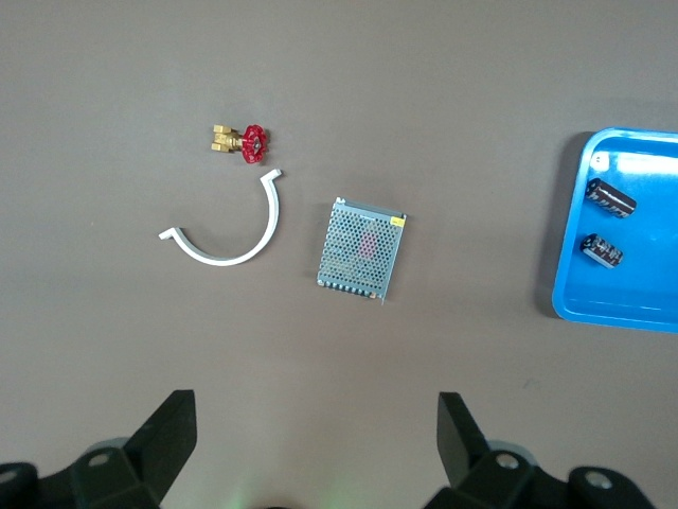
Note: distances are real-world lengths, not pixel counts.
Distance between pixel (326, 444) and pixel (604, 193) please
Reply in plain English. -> Roughly 552 millimetres in a straight line.
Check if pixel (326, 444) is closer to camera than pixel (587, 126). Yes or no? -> No.
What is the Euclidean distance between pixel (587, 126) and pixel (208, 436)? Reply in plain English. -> Best guess: 737 millimetres.
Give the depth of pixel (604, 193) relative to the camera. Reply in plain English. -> It's roughly 540 millimetres from the lens.
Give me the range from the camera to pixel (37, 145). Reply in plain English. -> Pixel (37, 145) sits about 598 millimetres away.
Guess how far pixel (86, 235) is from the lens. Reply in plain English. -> 620 millimetres or so.
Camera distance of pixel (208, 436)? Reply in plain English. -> Close to 672 millimetres.
